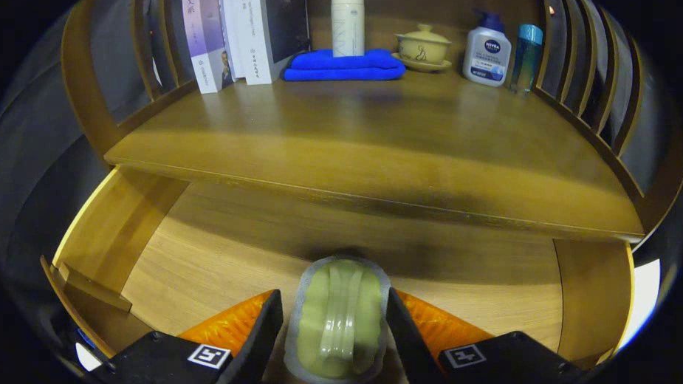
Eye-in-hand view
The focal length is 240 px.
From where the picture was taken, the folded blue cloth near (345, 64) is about 254 millimetres away.
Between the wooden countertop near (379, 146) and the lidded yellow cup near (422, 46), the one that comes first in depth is the wooden countertop.
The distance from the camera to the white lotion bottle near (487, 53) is 222 millimetres.
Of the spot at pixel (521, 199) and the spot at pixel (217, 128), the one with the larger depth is the spot at pixel (217, 128).
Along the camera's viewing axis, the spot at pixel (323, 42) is 334 millimetres out.
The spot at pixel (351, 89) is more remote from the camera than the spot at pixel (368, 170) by 99 millimetres.
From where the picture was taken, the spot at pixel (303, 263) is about 211 millimetres away.
